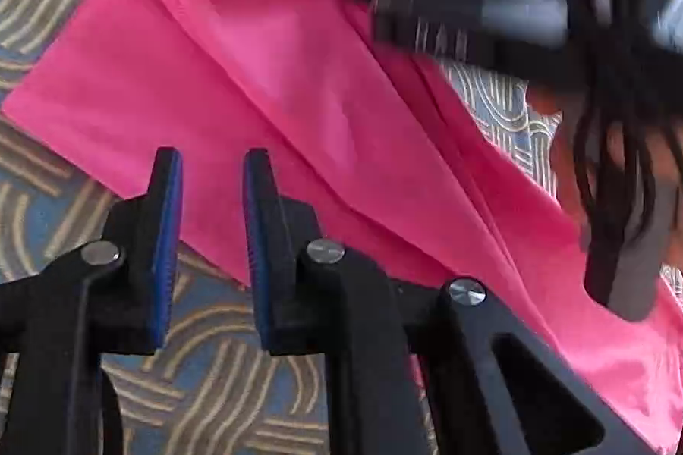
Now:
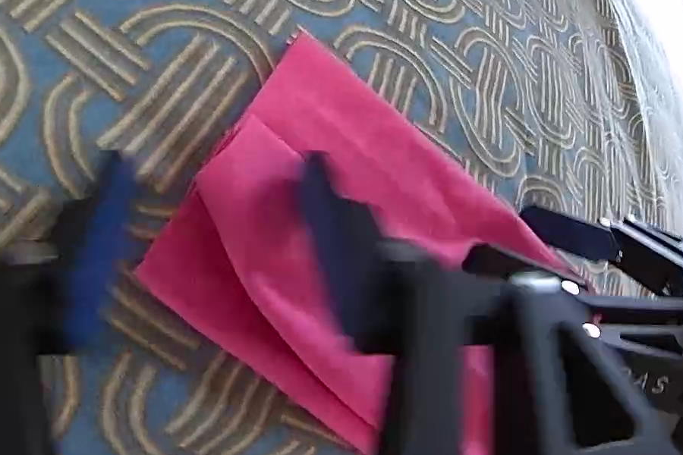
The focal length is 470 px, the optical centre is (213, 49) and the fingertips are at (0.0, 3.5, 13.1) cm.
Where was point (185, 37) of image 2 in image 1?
out of view
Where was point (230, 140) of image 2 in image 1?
[85, 11]
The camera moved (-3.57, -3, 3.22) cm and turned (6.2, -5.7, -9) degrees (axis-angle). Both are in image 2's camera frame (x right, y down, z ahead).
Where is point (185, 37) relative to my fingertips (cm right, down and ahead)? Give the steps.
In image 1: out of view, so can't triangulate
Depth by eye ≈ 15.9 cm
Right of the camera = (x - centre x) * depth / focal length = (185 - 213) * 15.9 / 470 = -0.9 cm
Down from the camera = (y - centre y) * depth / focal length = (37 - 49) * 15.9 / 470 = -0.4 cm
Offset = (right, down, depth) - fingertips = (-0.9, -0.4, 15.9) - (0.0, 3.5, 13.1) = (-0.9, -3.9, 2.8) cm
If I closed now, would that point be between the fingertips? no
